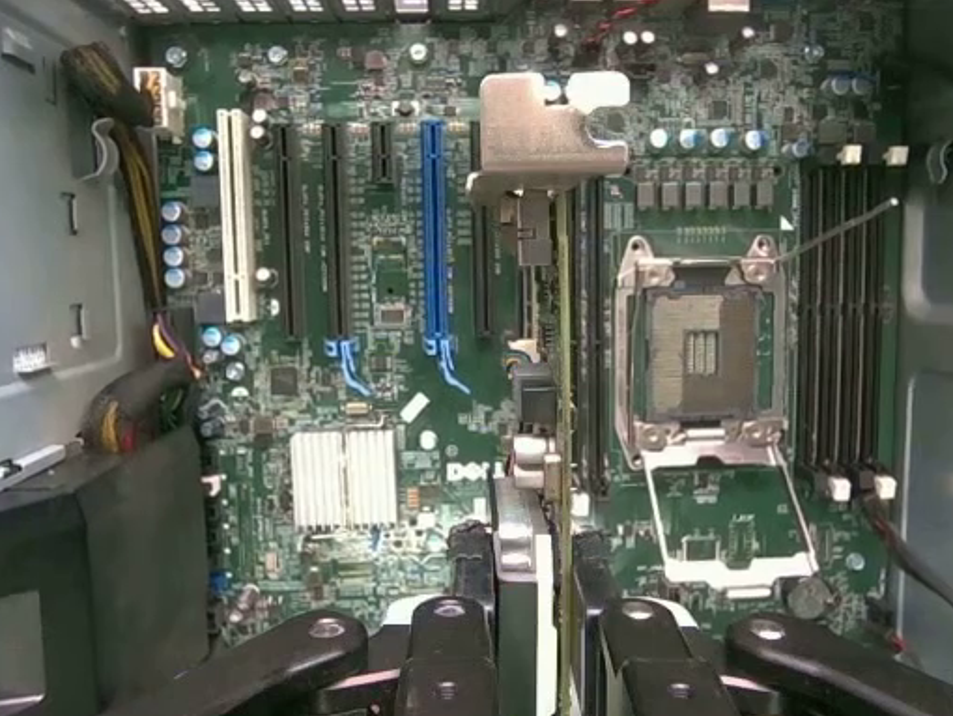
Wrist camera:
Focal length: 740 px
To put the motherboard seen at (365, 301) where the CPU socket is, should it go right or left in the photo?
right
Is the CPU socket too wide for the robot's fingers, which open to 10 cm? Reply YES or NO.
NO
